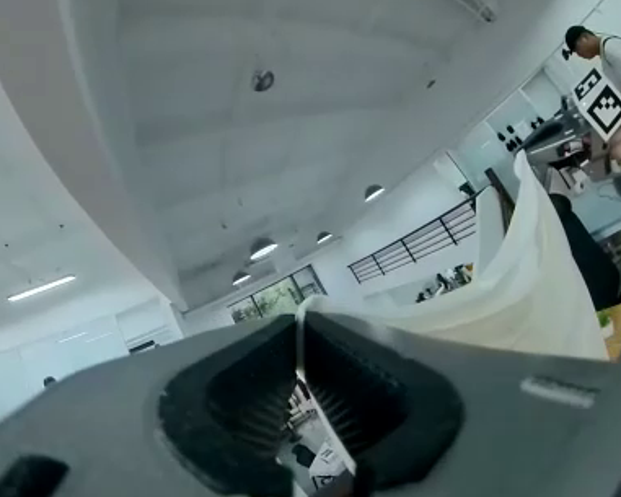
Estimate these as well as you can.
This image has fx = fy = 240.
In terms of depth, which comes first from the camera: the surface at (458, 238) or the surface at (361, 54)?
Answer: the surface at (361, 54)
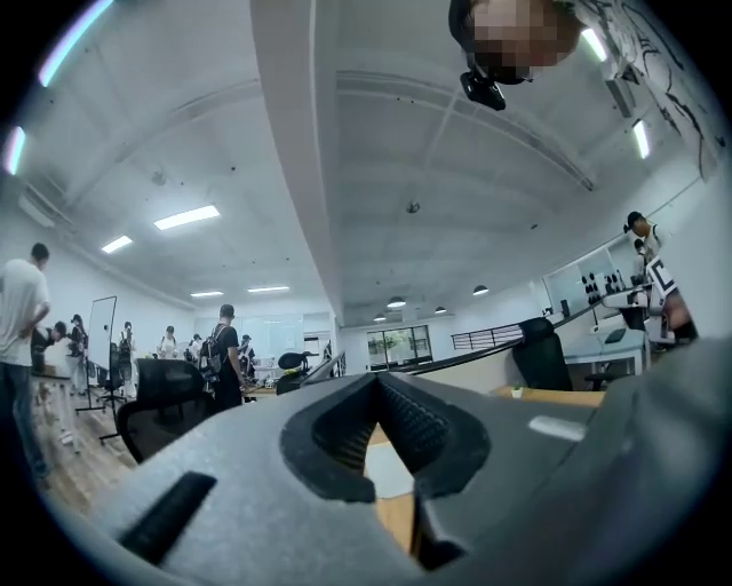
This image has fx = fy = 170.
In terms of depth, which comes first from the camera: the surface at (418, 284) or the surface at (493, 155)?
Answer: the surface at (493, 155)
